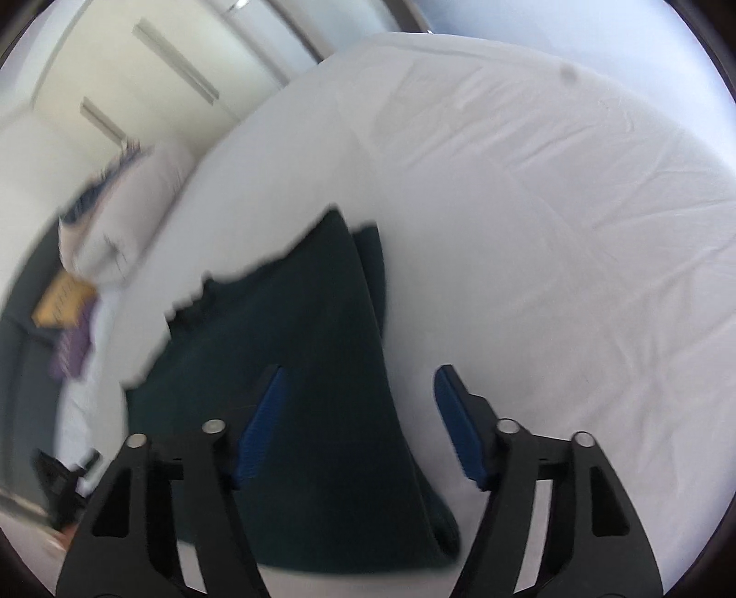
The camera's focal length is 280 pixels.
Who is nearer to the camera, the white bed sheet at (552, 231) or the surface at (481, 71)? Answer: the white bed sheet at (552, 231)
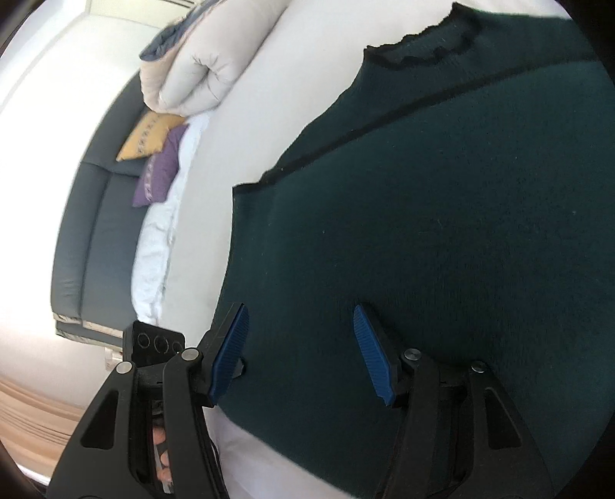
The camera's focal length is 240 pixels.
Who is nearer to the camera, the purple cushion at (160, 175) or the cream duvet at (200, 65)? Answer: the cream duvet
